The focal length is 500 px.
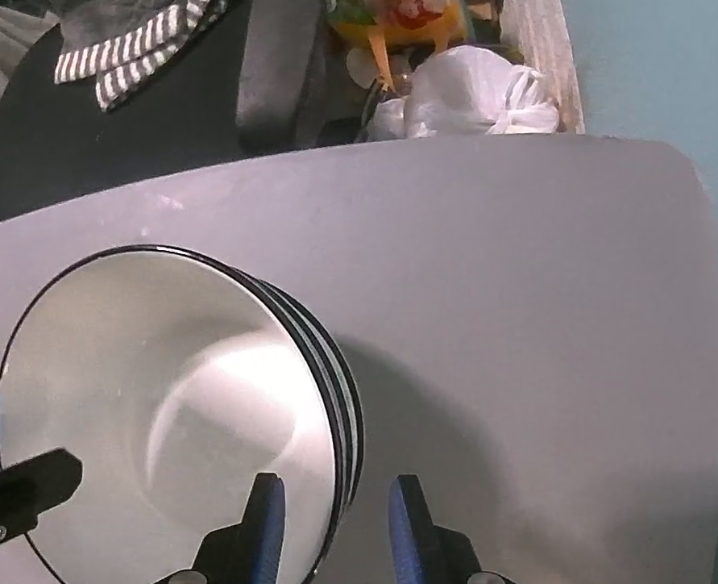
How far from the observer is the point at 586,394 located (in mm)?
204

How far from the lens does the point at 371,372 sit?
217 mm

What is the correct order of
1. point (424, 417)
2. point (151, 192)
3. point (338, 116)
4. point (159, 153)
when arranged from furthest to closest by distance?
point (338, 116) → point (159, 153) → point (151, 192) → point (424, 417)

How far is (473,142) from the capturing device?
223 millimetres

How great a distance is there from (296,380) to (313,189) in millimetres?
98

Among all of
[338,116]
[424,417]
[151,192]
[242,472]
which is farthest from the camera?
[338,116]

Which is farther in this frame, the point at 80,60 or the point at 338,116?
the point at 338,116

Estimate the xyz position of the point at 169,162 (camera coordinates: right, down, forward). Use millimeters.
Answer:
(-203, -147, 504)

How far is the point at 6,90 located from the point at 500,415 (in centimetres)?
76.7

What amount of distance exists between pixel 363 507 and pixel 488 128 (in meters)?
0.498

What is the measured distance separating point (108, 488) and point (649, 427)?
9.21 inches

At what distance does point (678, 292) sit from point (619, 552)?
128 mm

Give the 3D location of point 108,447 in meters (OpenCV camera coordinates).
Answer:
(-0.093, 0.055, 0.160)

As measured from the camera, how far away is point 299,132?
1.073 feet

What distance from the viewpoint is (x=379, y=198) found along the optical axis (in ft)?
0.741

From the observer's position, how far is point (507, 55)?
82.6cm

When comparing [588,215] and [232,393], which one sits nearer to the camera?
[232,393]

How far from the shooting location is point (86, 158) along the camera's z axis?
520 mm

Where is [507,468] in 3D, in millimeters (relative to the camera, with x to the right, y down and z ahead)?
(67, 77, 205)

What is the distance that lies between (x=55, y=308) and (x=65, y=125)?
529 mm

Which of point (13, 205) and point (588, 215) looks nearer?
point (588, 215)

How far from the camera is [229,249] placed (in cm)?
23.3

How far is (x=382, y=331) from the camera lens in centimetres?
21.9
